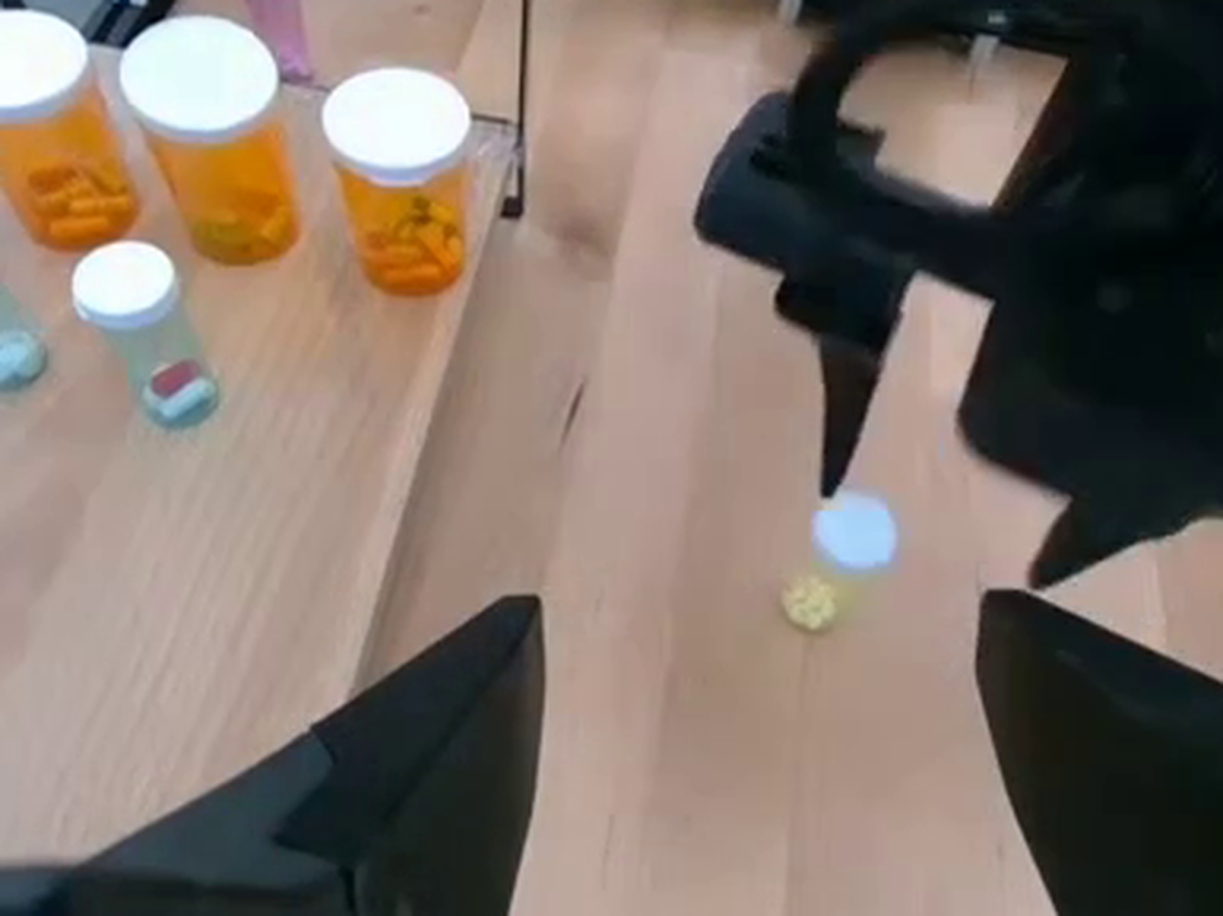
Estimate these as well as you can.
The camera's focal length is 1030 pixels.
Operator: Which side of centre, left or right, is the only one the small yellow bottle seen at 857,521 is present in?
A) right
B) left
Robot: A)
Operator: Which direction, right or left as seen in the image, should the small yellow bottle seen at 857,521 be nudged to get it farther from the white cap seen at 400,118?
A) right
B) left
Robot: A)
